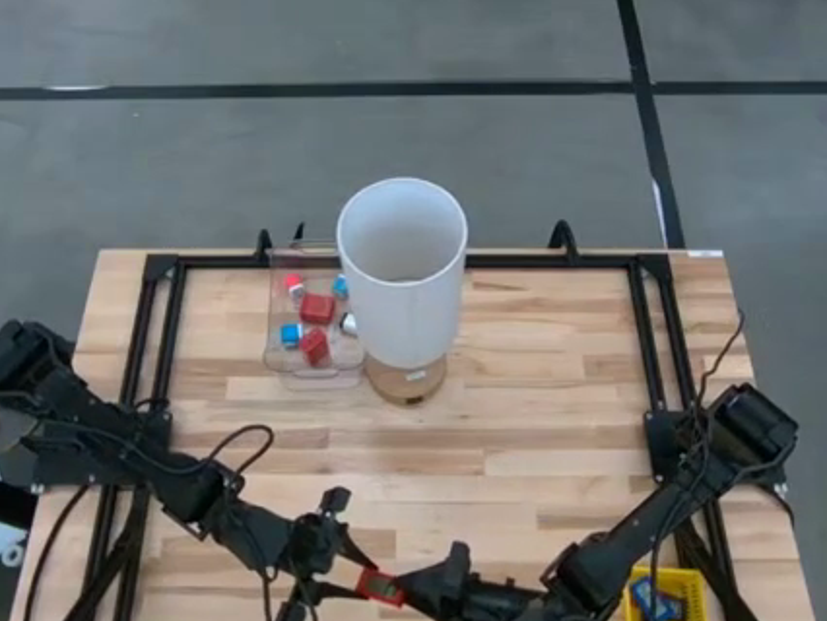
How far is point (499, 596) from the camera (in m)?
0.710
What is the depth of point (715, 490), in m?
0.623
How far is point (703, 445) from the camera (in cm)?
63.6
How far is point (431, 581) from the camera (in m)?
0.737
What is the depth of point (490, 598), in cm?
70.9
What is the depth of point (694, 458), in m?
0.632
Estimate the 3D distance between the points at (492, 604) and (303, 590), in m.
0.218
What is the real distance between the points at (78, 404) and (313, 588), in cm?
33.6
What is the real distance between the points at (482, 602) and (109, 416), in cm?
46.5
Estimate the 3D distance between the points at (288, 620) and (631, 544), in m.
0.389
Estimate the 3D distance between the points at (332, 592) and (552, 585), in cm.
25.7
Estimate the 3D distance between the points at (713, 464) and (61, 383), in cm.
67.8
